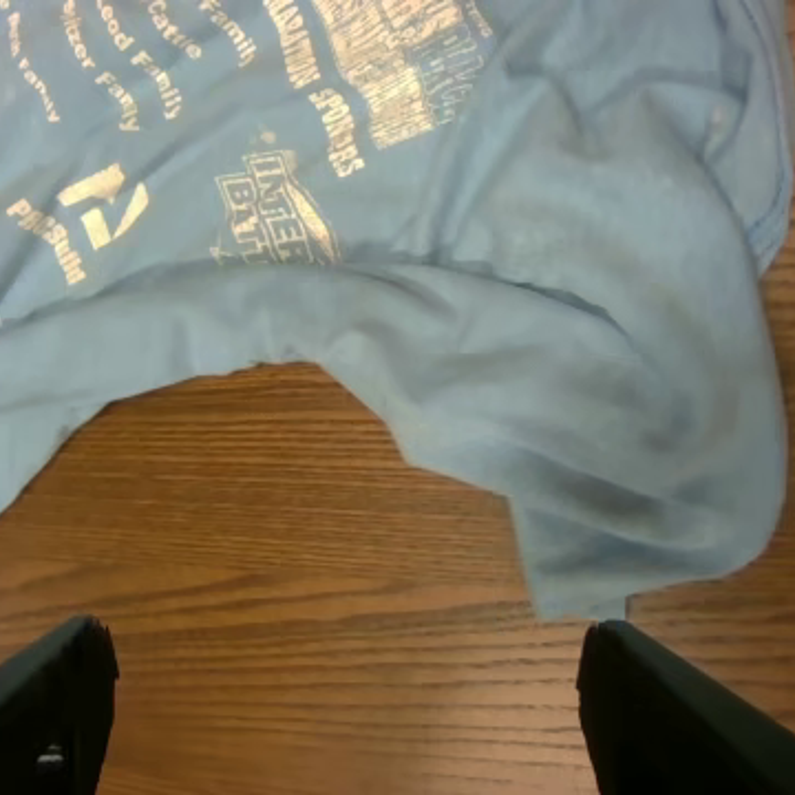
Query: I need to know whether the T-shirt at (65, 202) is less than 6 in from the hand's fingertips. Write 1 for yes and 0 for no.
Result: 0
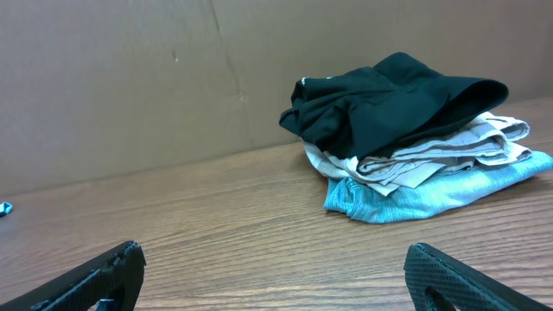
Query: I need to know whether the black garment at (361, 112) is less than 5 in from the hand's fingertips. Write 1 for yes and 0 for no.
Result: 0
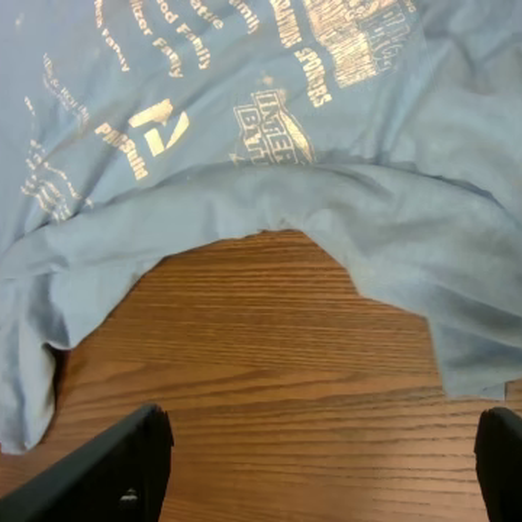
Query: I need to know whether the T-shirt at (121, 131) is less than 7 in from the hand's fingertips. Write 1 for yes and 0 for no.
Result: 0
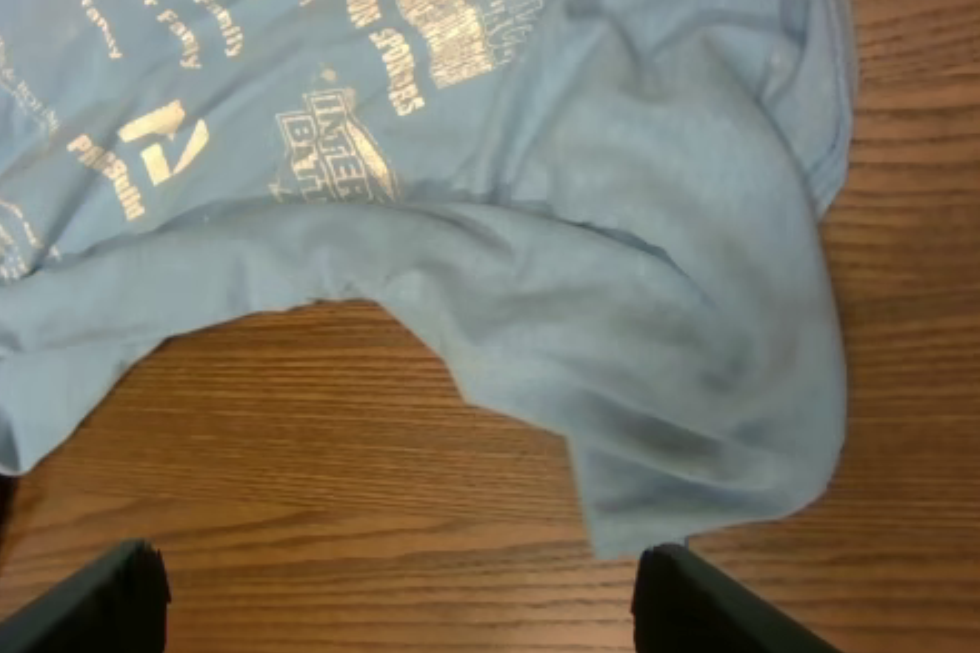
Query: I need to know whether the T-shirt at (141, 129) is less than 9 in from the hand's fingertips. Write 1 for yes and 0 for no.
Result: 0
